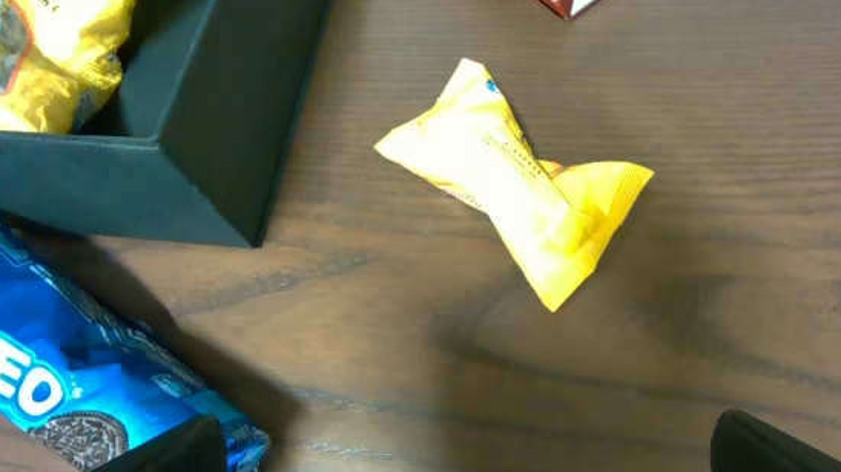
Suppose the blue Oreo packet at 74,373 stays put and the gripper edges left from the camera's view. Does the gap between them shrink?
yes
If this photo were printed on thin paper and viewed from the printed side, on which side would the blue Oreo packet at 74,373 be: right or left?
left
If this photo were flipped left to right, which half would the yellow wrapper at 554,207 appear in, right or left?
left
If the robot collected items in top-down order as shown in the photo, which of the blue Oreo packet at 74,373 or the yellow wrapper would be collected earlier?
the yellow wrapper
Placing a thin print of this photo face up on a lightbox and looking down, which side would the yellow wrapper appear on: left or right?
right
